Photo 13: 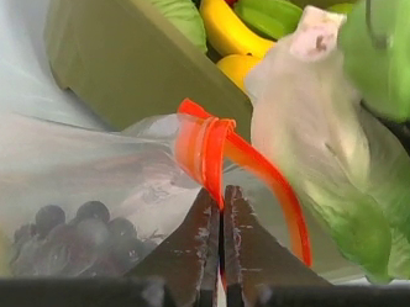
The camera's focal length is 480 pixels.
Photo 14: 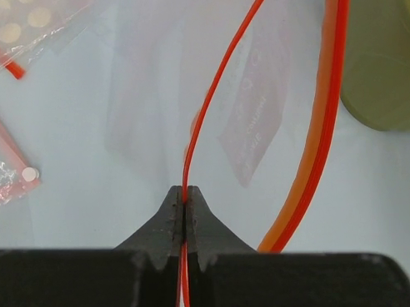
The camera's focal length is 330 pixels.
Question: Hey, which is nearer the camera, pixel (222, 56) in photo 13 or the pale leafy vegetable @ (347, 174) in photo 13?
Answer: the pale leafy vegetable @ (347, 174) in photo 13

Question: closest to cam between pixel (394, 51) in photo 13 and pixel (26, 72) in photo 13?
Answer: pixel (394, 51) in photo 13

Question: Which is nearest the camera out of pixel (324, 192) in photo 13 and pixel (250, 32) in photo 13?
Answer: pixel (324, 192) in photo 13

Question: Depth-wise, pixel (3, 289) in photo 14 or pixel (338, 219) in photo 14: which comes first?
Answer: pixel (3, 289) in photo 14

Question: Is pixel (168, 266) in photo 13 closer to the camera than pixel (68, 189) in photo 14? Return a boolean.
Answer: true

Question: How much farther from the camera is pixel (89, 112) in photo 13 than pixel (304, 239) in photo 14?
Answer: 0.071 m

